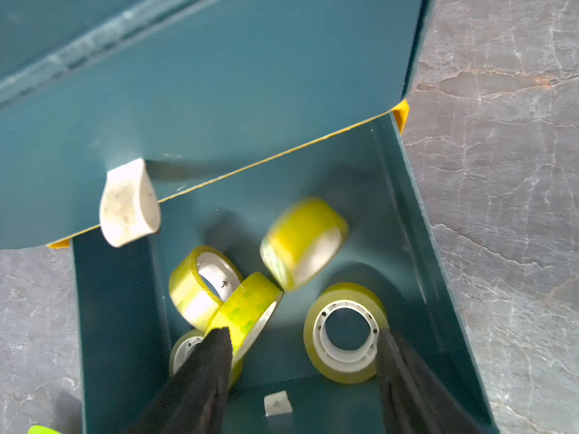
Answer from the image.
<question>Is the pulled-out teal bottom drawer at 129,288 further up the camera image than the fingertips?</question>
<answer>Yes.</answer>
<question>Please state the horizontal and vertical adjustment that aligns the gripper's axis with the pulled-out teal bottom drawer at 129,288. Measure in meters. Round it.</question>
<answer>The gripper should go 0.11m to the left and 0.05m down.</answer>
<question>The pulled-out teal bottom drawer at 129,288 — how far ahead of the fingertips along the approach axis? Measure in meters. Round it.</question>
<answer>Approximately 0.07m.</answer>
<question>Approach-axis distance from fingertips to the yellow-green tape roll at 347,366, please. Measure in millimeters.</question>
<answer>Something like 36mm.</answer>
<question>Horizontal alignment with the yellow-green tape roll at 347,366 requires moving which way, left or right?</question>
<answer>Right.</answer>
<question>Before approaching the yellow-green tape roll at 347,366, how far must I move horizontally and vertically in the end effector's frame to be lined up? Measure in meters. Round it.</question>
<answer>To line the gripper up with the yellow-green tape roll at 347,366 in its own frame, it should move 0.03m to the right and 0.07m down.</answer>
